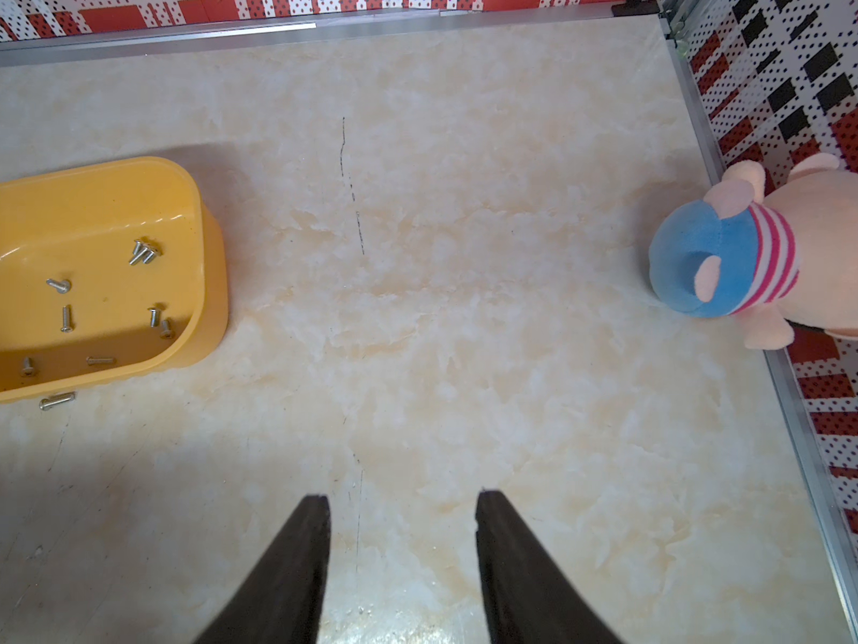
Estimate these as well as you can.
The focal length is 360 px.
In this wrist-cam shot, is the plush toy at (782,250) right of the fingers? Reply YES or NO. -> YES
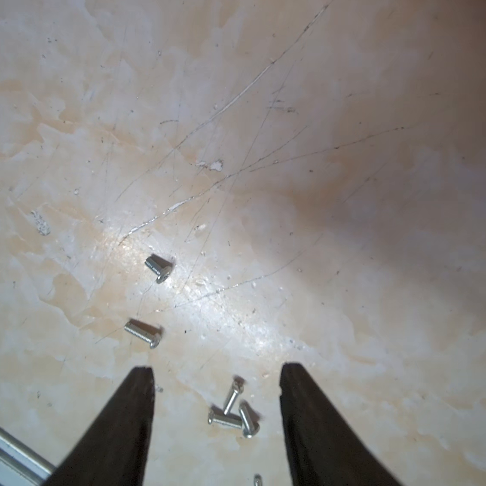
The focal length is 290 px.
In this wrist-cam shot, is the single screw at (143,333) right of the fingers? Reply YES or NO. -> NO
